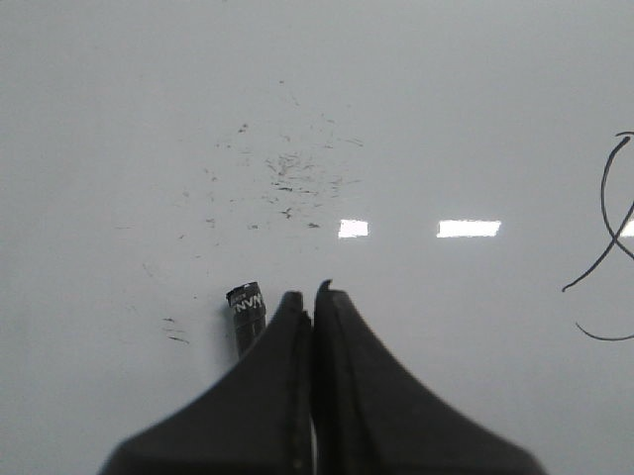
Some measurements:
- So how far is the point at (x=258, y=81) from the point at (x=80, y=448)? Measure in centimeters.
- About 27 cm, straight-line.
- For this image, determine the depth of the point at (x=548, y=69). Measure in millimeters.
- I'd say 338 mm.
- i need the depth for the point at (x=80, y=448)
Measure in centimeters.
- Close to 31 cm.
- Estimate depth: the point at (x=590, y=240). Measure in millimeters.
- Around 329 mm.
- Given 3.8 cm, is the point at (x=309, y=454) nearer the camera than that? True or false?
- False.
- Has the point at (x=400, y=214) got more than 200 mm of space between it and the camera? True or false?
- True.
